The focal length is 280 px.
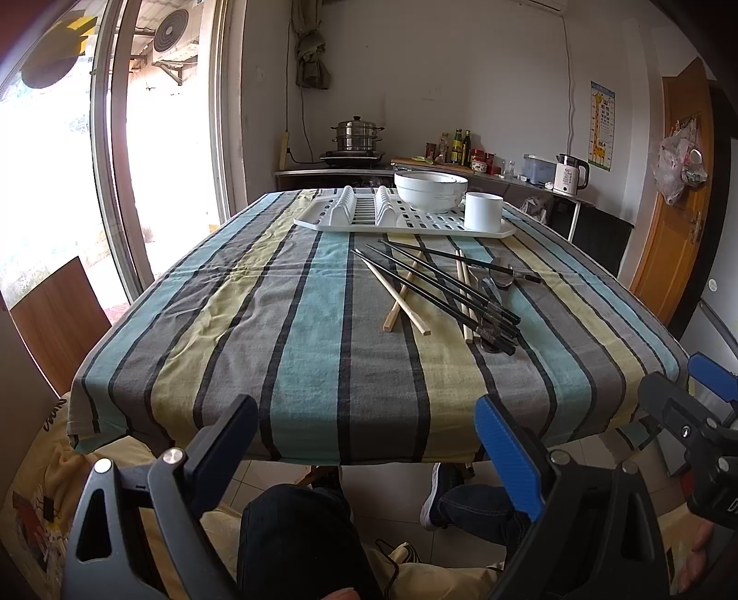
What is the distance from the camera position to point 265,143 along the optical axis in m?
1.21

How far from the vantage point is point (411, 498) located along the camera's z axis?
0.70 metres

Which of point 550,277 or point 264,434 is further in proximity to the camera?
point 550,277

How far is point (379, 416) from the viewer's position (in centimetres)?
16.8

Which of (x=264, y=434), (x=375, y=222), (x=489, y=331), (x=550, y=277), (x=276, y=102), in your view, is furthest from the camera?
(x=276, y=102)

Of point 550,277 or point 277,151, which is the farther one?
point 277,151

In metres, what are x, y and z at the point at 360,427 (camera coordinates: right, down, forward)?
(-0.002, 0.068, 0.167)

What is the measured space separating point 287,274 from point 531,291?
0.960ft

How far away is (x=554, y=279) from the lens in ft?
1.09

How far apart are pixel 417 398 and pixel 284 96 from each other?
1.73 meters

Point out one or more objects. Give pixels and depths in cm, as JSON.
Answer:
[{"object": "tabletop", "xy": [323, 369], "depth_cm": 19.4}]

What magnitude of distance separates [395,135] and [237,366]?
1863 mm

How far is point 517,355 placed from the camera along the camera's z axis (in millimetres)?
208

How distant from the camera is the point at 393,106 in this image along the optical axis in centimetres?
146.1

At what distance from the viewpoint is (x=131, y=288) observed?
76.5 centimetres

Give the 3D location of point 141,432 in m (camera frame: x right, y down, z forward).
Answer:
(-0.193, 0.099, 0.173)

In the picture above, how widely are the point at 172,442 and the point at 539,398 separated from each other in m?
0.28

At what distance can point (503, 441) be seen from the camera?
0.08 metres
